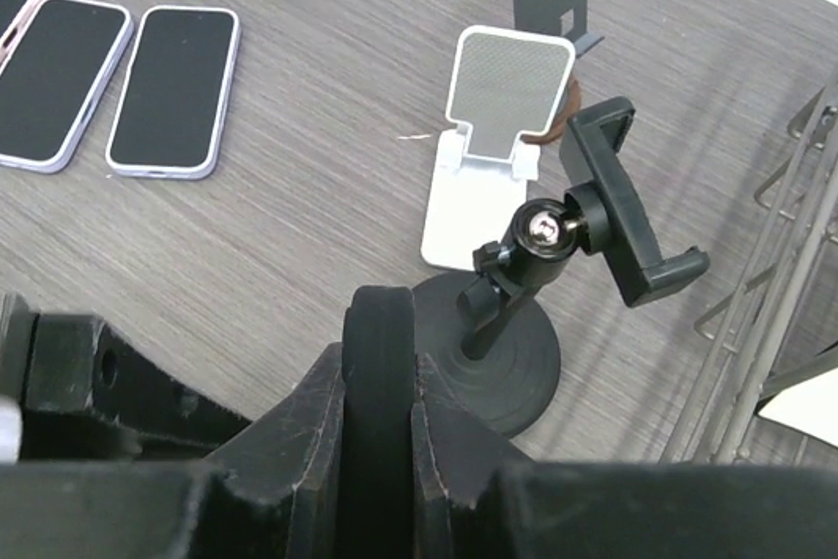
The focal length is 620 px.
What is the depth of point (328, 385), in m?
0.116
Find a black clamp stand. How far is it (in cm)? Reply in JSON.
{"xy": [470, 348], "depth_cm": 36.4}
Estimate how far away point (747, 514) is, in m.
0.032
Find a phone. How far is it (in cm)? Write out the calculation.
Pixel: (175, 93)
Endpoints: (125, 83), (228, 102)
Apparent span = sqrt((228 - 125)^2 + (102 - 83)^2) = 105 px
True span: about 7.8 cm
Depth = focal length * true span / apparent span = 620 * 7.8 / 105 = 46.1 cm
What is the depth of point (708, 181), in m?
0.448
